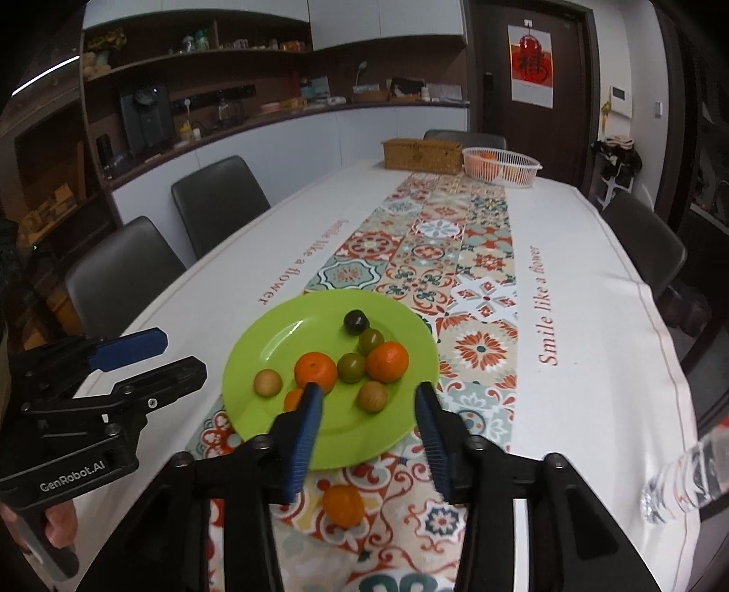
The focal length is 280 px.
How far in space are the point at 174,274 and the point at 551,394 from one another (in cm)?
95.6

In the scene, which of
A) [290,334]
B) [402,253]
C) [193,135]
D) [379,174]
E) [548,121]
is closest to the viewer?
[290,334]

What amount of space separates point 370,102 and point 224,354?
6.360ft

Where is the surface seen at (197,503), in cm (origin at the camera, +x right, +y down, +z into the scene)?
(-4.5, 5.0, 5.1)

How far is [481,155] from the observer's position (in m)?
0.806

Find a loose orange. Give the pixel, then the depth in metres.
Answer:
(343,506), 0.164 metres

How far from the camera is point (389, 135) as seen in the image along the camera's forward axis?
160.2 centimetres

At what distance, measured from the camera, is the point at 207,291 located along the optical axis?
1.398 ft

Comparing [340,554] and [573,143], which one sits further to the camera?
[573,143]

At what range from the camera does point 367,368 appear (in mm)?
257

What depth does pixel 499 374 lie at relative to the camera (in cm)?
26.2

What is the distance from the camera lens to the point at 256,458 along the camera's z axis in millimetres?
68

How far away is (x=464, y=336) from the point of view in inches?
11.99

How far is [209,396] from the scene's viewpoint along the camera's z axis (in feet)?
0.885

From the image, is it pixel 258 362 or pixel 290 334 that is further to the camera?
pixel 290 334

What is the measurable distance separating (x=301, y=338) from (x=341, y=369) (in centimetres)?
8.0

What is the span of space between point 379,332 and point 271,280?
231mm

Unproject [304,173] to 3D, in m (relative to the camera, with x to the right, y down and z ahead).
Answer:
(-0.377, -0.824, 1.474)
